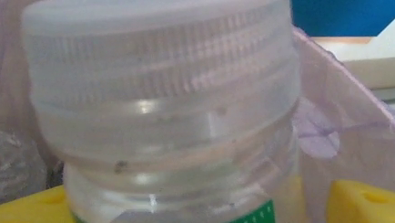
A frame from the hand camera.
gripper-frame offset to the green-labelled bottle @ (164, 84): 9 millimeters left, 42 millimeters up, 14 millimeters back
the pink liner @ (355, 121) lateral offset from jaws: 63 millimeters right
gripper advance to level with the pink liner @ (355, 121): 63 millimeters
